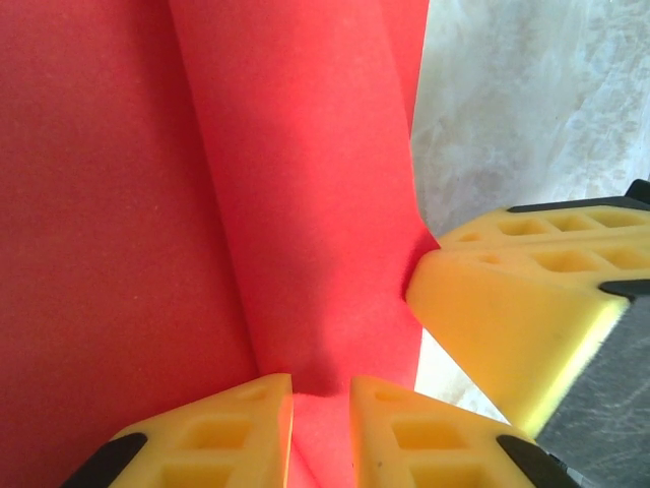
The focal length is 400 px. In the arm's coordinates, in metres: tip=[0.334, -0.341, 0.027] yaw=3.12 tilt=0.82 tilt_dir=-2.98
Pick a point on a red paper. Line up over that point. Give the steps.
Red paper: at (121, 203)
Spot straight below the gripper: (317, 390)
Error right in the picture: about -0.034 m
Error up in the picture: about 0.049 m
Picture right, in the arm's axes = (cos(yaw), sin(yaw)) = (cos(3.12), sin(3.12)) = (-1.000, 0.022)
Picture up, in the arm's axes = (-sin(yaw), cos(yaw)) = (-0.022, -1.000)
Move = error right * picture right + error up * picture up = -0.034 * (-1.000, 0.022) + 0.049 * (-0.022, -1.000) = (0.033, -0.050) m
Target = tip + move = (0.334, -0.341) + (0.033, -0.050) = (0.367, -0.391) m
Distance to move = sqrt(0.033^2 + (-0.050)^2) = 0.060 m
Lined up before the move (within 0.02 m)? 0.060 >= 0.02, so no
